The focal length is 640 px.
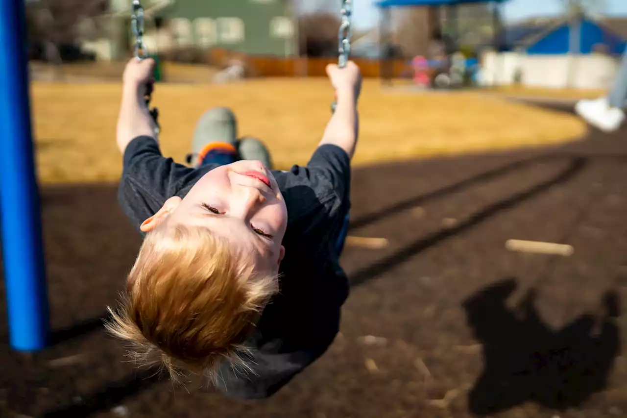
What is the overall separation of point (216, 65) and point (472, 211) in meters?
22.6

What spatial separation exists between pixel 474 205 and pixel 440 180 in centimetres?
104

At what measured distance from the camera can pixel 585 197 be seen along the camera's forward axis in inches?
225

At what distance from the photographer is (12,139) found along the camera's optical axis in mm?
2533

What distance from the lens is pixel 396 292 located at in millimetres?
3531

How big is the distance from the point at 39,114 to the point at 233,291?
10228mm

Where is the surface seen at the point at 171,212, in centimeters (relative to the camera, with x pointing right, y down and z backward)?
(-31, 1, -141)

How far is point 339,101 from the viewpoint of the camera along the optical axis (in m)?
1.86

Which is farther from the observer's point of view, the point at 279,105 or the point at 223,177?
the point at 279,105

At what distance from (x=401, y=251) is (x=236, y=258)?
3018 mm

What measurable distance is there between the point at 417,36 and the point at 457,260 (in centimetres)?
2880

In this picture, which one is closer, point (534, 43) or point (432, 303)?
point (432, 303)

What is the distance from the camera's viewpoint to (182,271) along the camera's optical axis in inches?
51.5

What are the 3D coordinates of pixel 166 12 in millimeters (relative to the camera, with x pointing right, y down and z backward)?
(-6139, -8241, -26812)

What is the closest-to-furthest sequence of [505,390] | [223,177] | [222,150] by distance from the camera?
[223,177]
[222,150]
[505,390]

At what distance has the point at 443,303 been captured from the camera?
3.39 metres

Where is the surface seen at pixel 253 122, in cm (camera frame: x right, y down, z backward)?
(-97, -140, -1043)

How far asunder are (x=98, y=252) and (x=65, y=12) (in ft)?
86.9

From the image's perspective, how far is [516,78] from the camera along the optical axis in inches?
856

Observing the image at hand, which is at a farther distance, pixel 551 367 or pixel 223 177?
pixel 551 367

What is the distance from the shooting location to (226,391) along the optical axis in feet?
6.40

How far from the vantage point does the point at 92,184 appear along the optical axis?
6047mm

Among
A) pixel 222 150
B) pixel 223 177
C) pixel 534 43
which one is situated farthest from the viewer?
pixel 534 43
